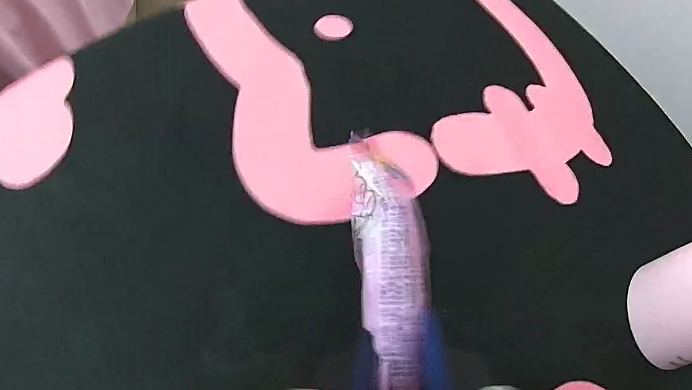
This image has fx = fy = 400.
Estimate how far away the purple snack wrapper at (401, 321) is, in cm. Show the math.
Real span ≈ 1.7 cm
Opposite edges: (363, 323), (425, 320)
Span in pixels = √((425 − 363)² + (323 − 320)²) = 62 px
Distance from the camera = focal length × real span / span in pixels = 400 × 1.7 / 62 = 11.0 cm
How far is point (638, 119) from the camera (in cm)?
22.2
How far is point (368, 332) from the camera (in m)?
0.10
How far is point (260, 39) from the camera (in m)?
0.17
